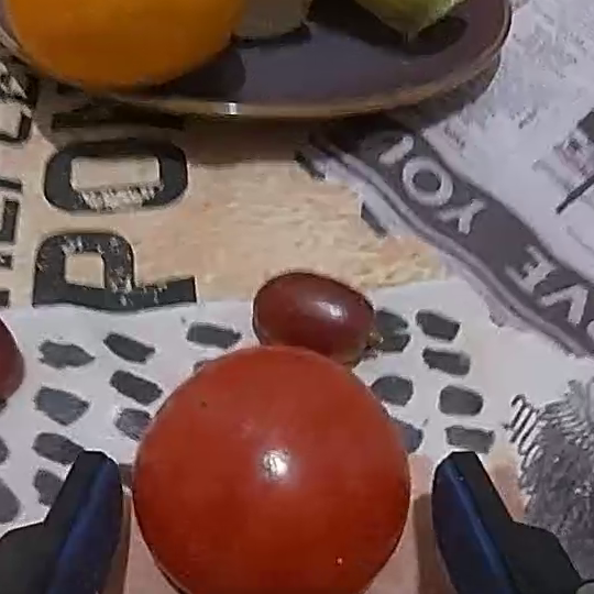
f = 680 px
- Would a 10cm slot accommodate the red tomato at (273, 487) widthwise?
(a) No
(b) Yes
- b
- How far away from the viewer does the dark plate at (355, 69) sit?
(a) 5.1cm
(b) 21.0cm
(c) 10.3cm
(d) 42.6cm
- b
